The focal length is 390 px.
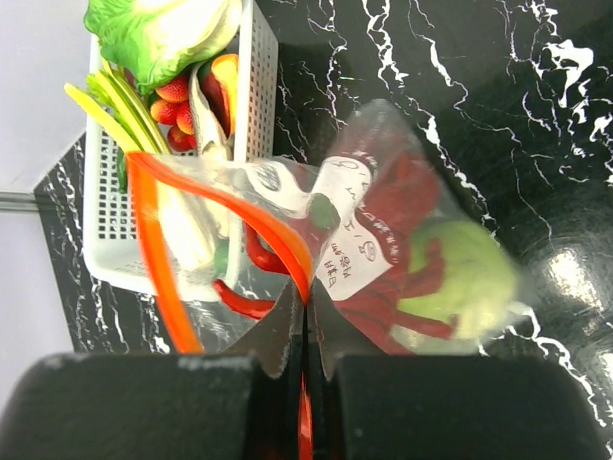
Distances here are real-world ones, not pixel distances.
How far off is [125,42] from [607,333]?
51.8 cm

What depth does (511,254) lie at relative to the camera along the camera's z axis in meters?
0.35

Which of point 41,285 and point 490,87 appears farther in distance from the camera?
point 41,285

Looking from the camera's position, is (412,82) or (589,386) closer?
(589,386)

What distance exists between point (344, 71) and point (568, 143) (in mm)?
235

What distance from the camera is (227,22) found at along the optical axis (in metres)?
0.38

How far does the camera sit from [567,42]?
1.084 feet

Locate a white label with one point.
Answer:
[351, 238]

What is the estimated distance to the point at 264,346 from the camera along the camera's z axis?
0.278ft

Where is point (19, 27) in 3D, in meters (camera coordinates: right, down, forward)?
(-0.358, -0.253, 0.493)

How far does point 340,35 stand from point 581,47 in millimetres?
234

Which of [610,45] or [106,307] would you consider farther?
[106,307]

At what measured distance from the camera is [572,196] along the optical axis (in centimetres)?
32.6

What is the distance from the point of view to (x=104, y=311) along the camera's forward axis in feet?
2.18

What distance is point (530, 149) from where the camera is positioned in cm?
34.3

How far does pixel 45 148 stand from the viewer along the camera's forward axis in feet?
2.33

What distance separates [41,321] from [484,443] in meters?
0.87

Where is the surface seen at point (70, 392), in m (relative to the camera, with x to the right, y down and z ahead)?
(-0.020, 0.014, 0.033)
